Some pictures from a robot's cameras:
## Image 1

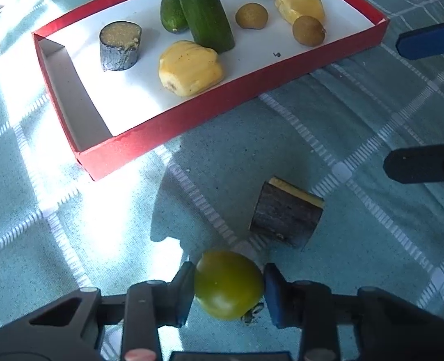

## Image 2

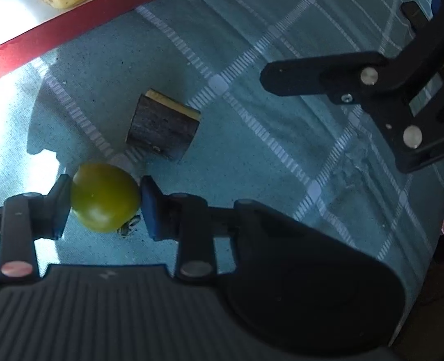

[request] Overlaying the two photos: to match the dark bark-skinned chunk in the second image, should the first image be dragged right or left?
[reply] left
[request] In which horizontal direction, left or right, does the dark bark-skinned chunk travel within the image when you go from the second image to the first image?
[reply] right
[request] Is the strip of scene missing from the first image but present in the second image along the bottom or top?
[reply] bottom
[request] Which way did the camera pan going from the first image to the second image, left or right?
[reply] right
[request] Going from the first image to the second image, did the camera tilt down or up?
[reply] down
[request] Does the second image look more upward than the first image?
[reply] no
